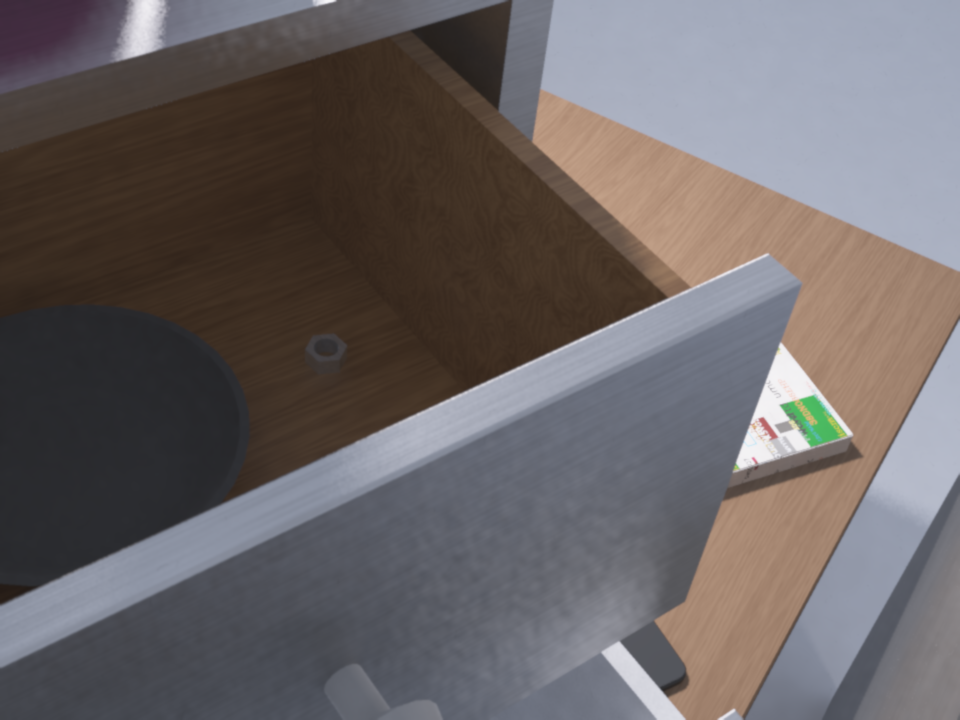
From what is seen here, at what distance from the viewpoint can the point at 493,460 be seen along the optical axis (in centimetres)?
28.4

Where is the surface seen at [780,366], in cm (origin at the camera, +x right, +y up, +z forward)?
(26.3, -0.6, 116.0)

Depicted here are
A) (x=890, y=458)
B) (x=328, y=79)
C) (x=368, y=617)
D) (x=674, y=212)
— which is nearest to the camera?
(x=368, y=617)

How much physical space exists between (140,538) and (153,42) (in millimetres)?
155

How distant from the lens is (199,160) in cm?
46.9

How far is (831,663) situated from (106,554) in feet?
5.344

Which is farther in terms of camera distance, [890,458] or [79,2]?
[890,458]

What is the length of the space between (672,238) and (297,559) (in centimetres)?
107.2

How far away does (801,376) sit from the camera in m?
1.154

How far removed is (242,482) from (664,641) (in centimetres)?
60.4

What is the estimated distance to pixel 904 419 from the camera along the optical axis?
1.162 meters

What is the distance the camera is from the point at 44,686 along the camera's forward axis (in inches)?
9.43

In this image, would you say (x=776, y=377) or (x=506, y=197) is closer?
(x=506, y=197)

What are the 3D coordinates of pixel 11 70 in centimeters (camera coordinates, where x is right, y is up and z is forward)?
(-11.1, 6.8, 31.4)

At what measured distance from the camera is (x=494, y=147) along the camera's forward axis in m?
0.390

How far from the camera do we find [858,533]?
203.0 centimetres

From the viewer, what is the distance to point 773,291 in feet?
1.026
